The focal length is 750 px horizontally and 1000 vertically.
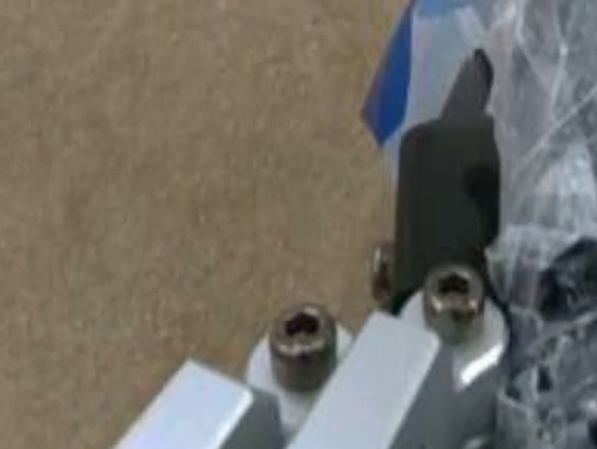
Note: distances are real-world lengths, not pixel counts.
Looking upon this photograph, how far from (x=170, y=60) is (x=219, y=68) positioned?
27 millimetres

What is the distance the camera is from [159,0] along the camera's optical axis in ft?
1.46

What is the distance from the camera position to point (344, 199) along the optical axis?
424mm

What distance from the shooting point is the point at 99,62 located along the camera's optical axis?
1.426 ft

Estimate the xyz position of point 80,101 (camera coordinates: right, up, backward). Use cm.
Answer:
(-11.5, 5.1, -42.9)

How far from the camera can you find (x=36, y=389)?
0.39 m

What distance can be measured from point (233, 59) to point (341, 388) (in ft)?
1.20

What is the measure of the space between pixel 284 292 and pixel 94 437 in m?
0.10

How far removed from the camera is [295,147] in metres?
0.43

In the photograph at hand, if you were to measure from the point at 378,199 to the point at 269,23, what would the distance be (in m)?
0.10

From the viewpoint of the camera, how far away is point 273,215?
16.55 inches

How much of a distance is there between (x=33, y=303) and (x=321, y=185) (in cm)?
15.1

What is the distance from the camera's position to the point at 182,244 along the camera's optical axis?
1.357ft

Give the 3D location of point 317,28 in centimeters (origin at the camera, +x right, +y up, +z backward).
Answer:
(1.2, 8.8, -44.7)

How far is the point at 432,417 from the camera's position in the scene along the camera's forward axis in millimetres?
90

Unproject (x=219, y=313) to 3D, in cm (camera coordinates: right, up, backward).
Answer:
(-3.8, -3.4, -40.7)

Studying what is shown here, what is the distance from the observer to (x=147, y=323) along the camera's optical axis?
0.40 m

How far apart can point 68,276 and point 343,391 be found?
342mm
